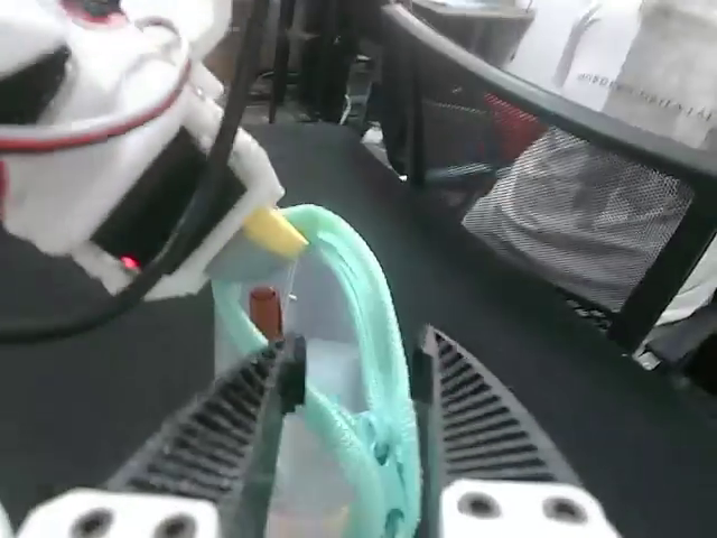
Could you estimate how far the point at (84, 446) is from the camera (millimetres)?
Answer: Approx. 314 millimeters
Which has the lower depth value, the point at (196, 322) or the point at (372, 191)?
Answer: The point at (196, 322)
hey which is further back, the point at (397, 182) or the point at (688, 520)
Answer: The point at (397, 182)
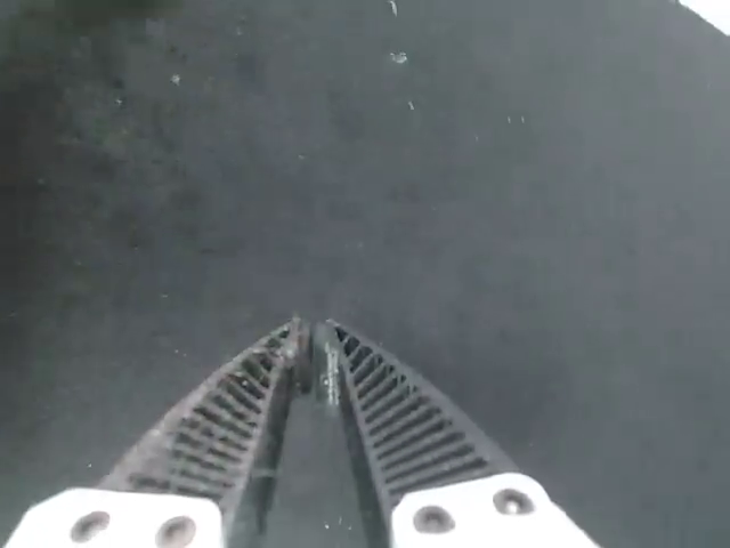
Could you estimate how far the point at (91, 152) is from the camera (millimetres)?
Answer: Approx. 210 millimeters
Which has the lower depth value, the point at (325, 175) or the point at (140, 339)?
Answer: The point at (140, 339)
hey which is further back, the point at (53, 276) or the point at (358, 241)
Answer: The point at (358, 241)
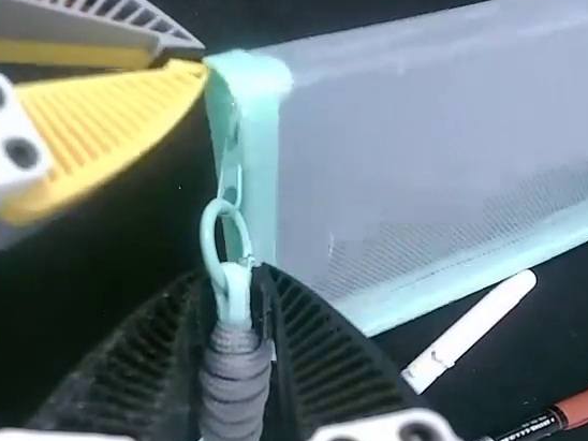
Could you estimate how far the point at (500, 235) is from the camera (millimetres)?
Answer: Approx. 244 millimeters
Which has the lower depth value, the point at (149, 264) or the point at (584, 215)?
Answer: The point at (149, 264)
hey which is further back, the point at (501, 153) or the point at (191, 79)
Answer: The point at (501, 153)
